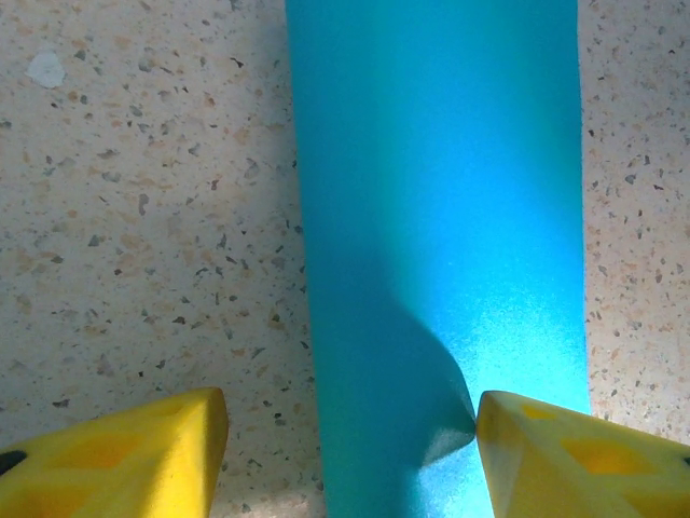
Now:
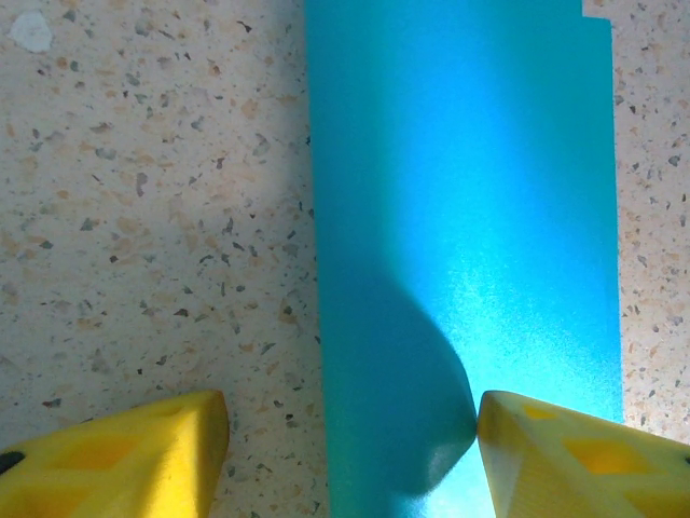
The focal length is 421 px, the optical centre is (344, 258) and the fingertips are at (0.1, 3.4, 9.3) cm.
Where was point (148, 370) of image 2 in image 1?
[148, 373]
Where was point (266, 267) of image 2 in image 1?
[257, 278]
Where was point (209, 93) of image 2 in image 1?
[204, 122]
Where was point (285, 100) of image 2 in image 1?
[273, 128]
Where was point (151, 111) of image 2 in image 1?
[152, 139]
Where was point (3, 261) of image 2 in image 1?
[18, 274]
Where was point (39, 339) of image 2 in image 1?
[49, 345]
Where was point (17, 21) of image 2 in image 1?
[34, 60]
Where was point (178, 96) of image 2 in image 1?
[177, 125]
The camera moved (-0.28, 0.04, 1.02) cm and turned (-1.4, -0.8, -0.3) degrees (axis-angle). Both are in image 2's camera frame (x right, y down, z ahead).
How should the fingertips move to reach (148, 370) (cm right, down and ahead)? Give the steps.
Match in image 1: (148, 373)
Lens distortion: small
Without the rotation = (148, 373) rotated by (1.4, 0.8, 0.3) degrees = (156, 360)
Disparity in y = 360 - 370 = -10 px
Pixels from centre = 360 - 258 = 102 px
Depth = (focal length * move down - pixels from centre * move ahead) / disparity = (421 * 0.04 - 102 * 1.02) / (-10) = (16.84 - 104.04) / (-10) = -87.2 / (-10) = 8.7 cm
Right of the camera = (x - centre x) * depth / focal length = (148 - 344) * 8.7 / 421 = -4.1 cm
Down from the camera = (y - centre y) * depth / focal length = (370 - 258) * 8.7 / 421 = 2.3 cm
Offset = (right, down, depth) - fingertips = (-4.1, 2.3, 8.7) - (0.1, 3.4, 9.3) = (-4.2, -1.1, -0.6) cm
Between the fingers? maybe
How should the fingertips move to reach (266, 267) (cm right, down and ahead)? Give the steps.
Match in image 1: (257, 278)
Lens distortion: small
Without the rotation = (257, 278) rotated by (1.4, 0.8, 0.3) degrees = (263, 267)
Disparity in x = 263 - 266 = -3 px, too small to triangulate
Depth: about 9.7 cm
Right of the camera = (x - centre x) * depth / focal length = (266 - 344) * 9.7 / 421 = -1.8 cm
Down from the camera = (y - centre y) * depth / focal length = (267 - 258) * 9.7 / 421 = 0.2 cm
Offset = (right, down, depth) - fingertips = (-1.8, 0.2, 9.7) - (0.1, 3.4, 9.3) = (-1.9, -3.2, 0.4) cm
Between the fingers? no
